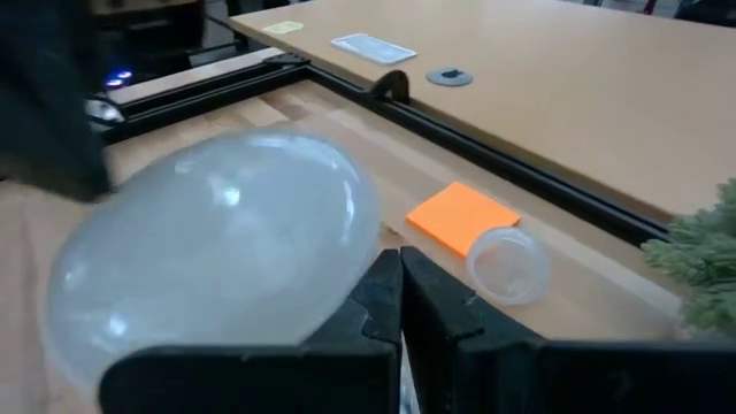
Does the spot at pixel <488, 316> lie beyond 29 mm of the camera? Reply YES or NO.
Answer:
YES
Need depth of the spot at pixel <630, 110> from the camera. Measure in mm.
Answer:
518
Which has more distance from the camera: the spot at pixel <400, 219> or the spot at pixel <438, 391>?
Answer:
spot at pixel <400, 219>
Of the spot at pixel <286, 78> and the spot at pixel <429, 293>, which is a longer way from the camera?
Answer:
spot at pixel <286, 78>
depth from camera for the spot at pixel <542, 152>
Measure in mm.
Answer:
444
The spot at pixel <542, 152> and the spot at pixel <630, 110>: distance? Measure in mm.
Answer:
189
